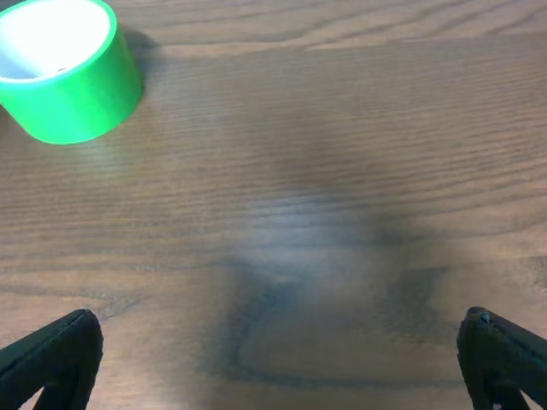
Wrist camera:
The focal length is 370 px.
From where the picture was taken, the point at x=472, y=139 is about 23.5 cm away.
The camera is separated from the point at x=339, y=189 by 21.9 cm.
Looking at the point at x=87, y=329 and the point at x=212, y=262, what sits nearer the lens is the point at x=87, y=329.
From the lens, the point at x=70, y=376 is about 8.5 cm away.
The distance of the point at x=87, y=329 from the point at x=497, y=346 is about 9.4 cm.
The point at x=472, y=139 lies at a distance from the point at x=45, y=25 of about 29.7 cm.
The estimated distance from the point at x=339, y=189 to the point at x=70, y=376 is 16.7 cm.
